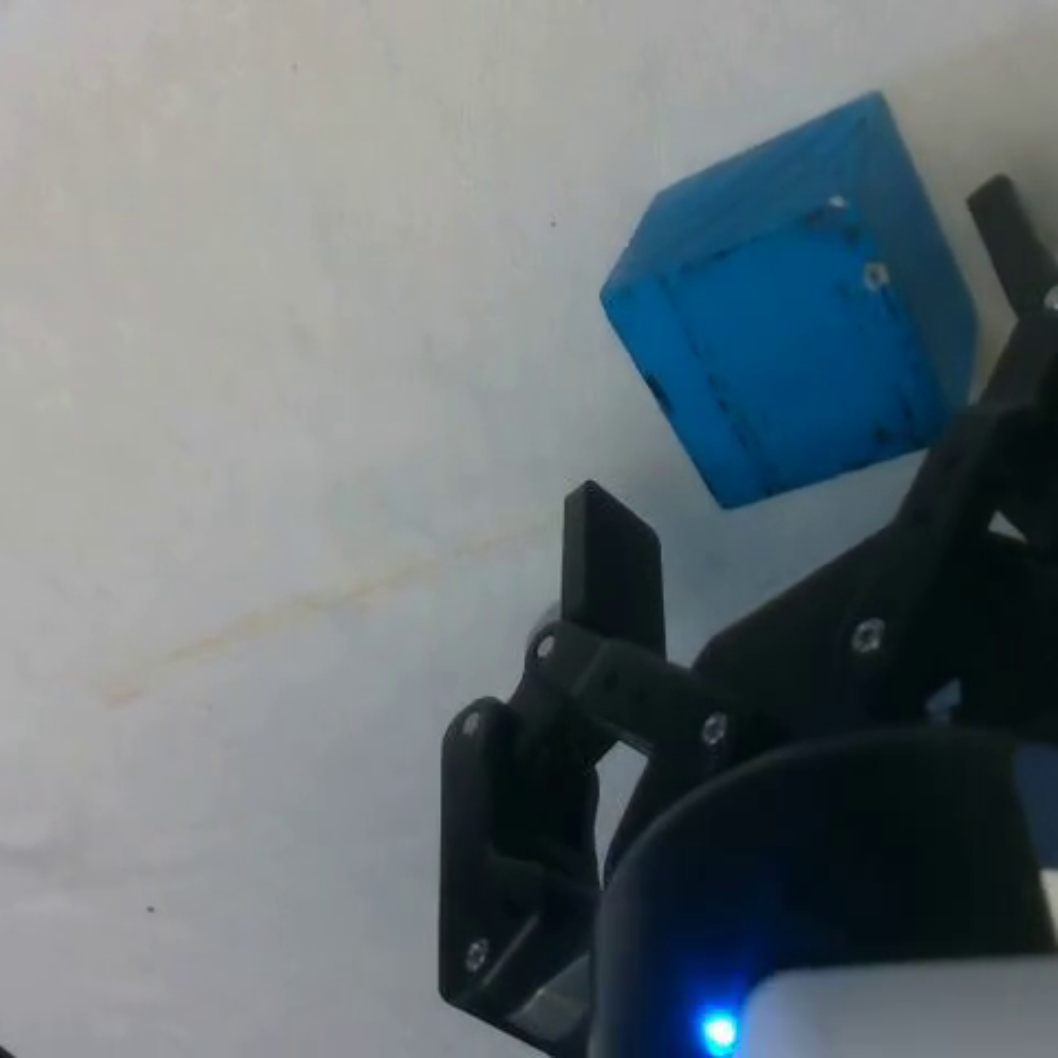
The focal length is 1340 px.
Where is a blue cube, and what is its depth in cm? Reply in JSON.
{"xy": [790, 307], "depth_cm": 22.5}
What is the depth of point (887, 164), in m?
0.239
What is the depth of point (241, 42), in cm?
27.6
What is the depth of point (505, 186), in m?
0.281
